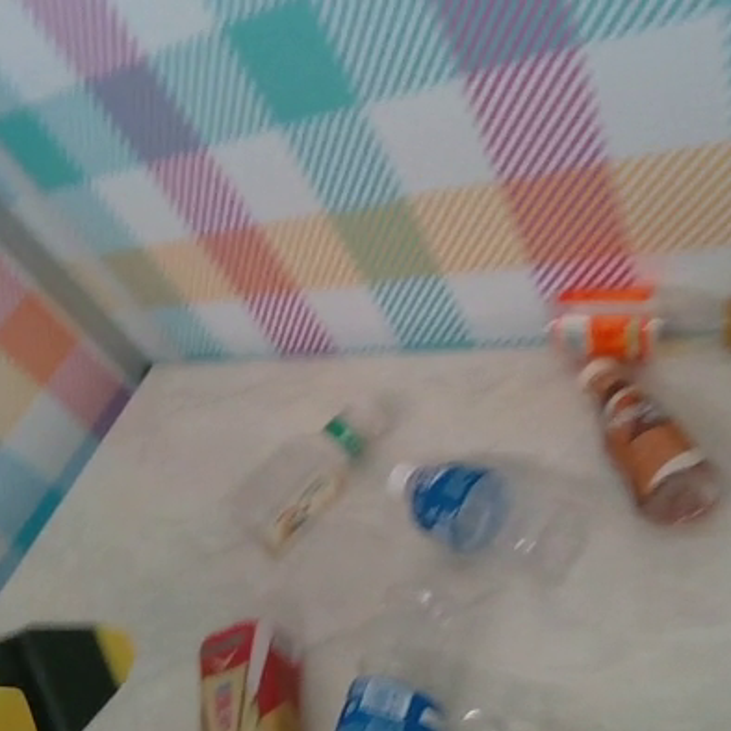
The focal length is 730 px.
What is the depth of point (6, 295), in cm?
87.3
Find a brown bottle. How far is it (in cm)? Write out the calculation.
Pixel: (672, 477)
Edge pixels: (615, 462), (671, 419)
Span in the image = sqrt((671 - 615)**2 + (462 - 419)**2) = 71 px
True span ~ 4.8 cm
Distance from the camera = focal length * true span / span in the image = 730 * 4.8 / 71 = 49.4 cm
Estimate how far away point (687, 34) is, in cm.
44.6
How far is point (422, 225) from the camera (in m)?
0.65
